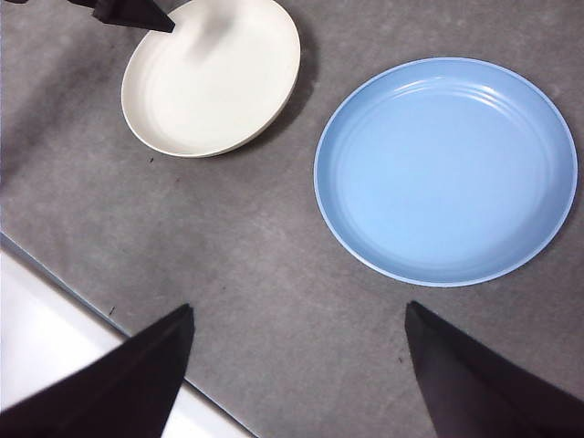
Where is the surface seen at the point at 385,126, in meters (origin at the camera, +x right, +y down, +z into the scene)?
(0.078, -0.083, 0.373)

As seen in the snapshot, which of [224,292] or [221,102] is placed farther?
[221,102]

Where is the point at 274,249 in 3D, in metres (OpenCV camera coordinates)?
(-0.023, 0.029, 0.369)

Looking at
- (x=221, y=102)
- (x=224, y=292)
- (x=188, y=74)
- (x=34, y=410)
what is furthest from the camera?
(x=188, y=74)

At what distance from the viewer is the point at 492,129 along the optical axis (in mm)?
349

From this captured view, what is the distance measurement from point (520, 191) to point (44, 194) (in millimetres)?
479

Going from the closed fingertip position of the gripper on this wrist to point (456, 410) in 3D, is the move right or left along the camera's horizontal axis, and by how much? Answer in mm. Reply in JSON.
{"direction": "right", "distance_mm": 34}

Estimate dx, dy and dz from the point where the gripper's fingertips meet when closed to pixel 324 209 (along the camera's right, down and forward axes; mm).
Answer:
(20, -37, 223)

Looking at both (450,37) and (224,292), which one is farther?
(450,37)

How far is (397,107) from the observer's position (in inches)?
14.79

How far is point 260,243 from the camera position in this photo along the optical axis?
375 mm

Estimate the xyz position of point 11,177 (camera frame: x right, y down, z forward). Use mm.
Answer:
(-337, -47, 484)

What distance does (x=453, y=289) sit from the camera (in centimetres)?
32.1

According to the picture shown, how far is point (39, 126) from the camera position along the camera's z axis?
49.9cm

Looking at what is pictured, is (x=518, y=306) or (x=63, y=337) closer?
(x=518, y=306)

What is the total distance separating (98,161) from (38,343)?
0.195m

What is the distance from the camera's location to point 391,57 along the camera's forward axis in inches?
15.84

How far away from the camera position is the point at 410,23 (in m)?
0.410

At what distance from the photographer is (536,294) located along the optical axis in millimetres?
305

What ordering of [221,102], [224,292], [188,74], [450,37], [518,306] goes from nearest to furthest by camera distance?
[518,306]
[224,292]
[450,37]
[221,102]
[188,74]

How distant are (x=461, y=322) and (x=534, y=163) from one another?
14.0 cm

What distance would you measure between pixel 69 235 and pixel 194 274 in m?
0.157

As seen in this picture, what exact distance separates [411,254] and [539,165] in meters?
0.123

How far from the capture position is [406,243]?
1.103 ft

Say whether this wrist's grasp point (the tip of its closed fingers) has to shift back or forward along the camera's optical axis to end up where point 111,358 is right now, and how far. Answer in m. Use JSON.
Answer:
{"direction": "back", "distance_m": 0.034}

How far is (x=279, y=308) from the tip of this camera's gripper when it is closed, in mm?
233

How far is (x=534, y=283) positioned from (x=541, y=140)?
11.5 centimetres
